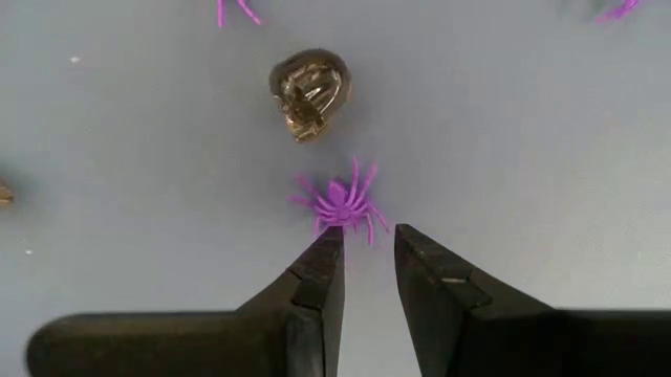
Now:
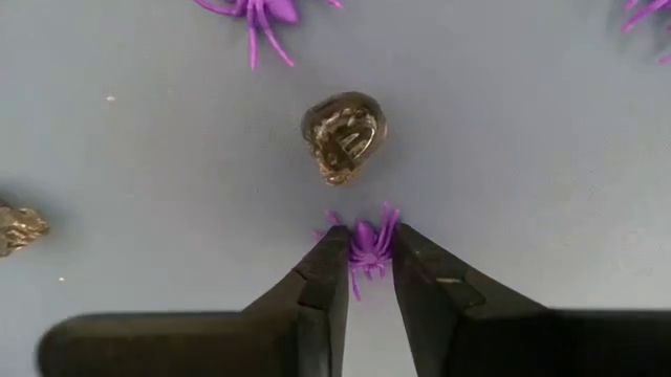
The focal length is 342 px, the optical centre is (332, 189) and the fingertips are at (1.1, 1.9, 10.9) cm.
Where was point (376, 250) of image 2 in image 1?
[349, 205]
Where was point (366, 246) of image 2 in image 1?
[338, 202]
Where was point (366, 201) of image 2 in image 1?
[335, 157]
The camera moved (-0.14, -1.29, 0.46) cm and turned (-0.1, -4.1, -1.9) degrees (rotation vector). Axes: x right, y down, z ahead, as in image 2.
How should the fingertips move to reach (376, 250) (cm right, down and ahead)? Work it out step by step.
Match in image 1: (349, 205)
Lens distortion: small
With the camera's turn undone = (349, 205) rotated by (0.1, 4.1, 1.9) degrees = (373, 205)
Disparity in y = 205 - 250 = -45 px
Pixels from centre = 205 - 189 = 16 px
Depth = (focal length * move down - pixels from centre * move ahead) / disparity = (342 * (-1.29) - 16 * 0.46) / (-45) = (-441.18 - 7.36) / (-45) = -448.54 / (-45) = 10.0 cm
Right of the camera = (x - centre x) * depth / focal length = (376 - 332) * 10.0 / 342 = 1.3 cm
Down from the camera = (y - centre y) * depth / focal length = (250 - 189) * 10.0 / 342 = 1.8 cm
Offset = (right, down, depth) - fingertips = (1.3, 1.8, 10.0) - (1.1, 1.9, 10.9) = (0.2, -0.1, -0.9) cm
Between the fingers? yes
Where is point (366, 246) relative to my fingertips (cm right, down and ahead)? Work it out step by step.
Match in image 1: (338, 202)
Lens distortion: small
With the camera's turn undone = (338, 202) rotated by (0.1, 4.1, 1.9) degrees = (362, 202)
Disparity in y = 202 - 246 = -44 px
Pixels from centre = 202 - 189 = 13 px
Depth = (focal length * move down - pixels from centre * move ahead) / disparity = (342 * (-1.29) - 13 * 0.46) / (-44) = (-441.18 - 5.98) / (-44) = -447.16 / (-44) = 10.2 cm
Right of the camera = (x - centre x) * depth / focal length = (366 - 332) * 10.2 / 342 = 1.0 cm
Down from the camera = (y - centre y) * depth / focal length = (246 - 189) * 10.2 / 342 = 1.7 cm
Offset = (right, down, depth) - fingertips = (1.0, 1.7, 10.2) - (1.1, 1.9, 10.9) = (-0.1, -0.2, -0.7) cm
Between the fingers? yes
